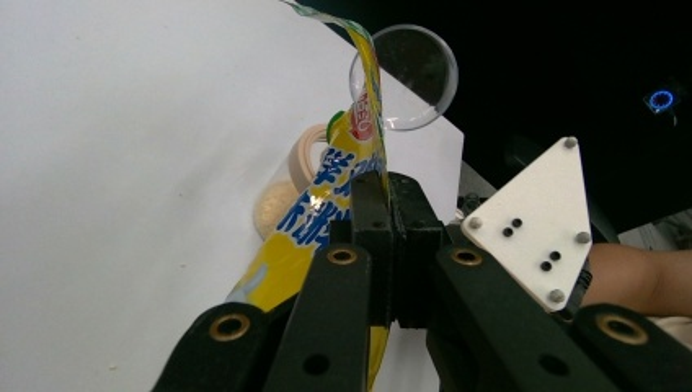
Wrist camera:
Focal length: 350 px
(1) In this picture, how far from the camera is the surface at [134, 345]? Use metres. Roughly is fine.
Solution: Looks like 0.22 m.
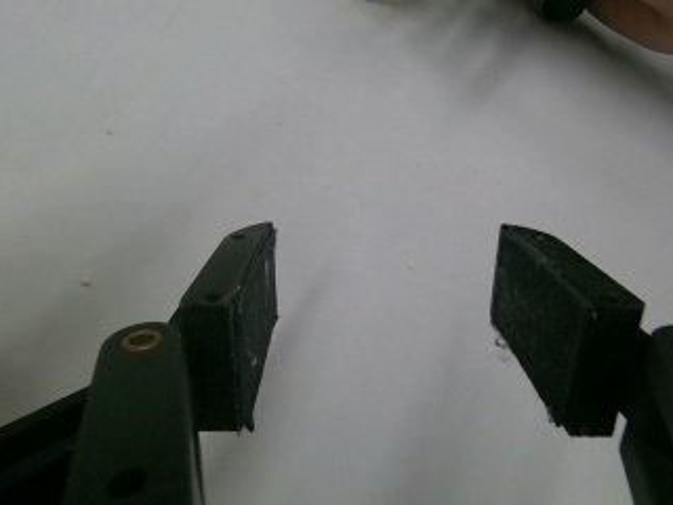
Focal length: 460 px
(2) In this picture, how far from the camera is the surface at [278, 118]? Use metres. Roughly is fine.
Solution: Looks like 0.19 m.
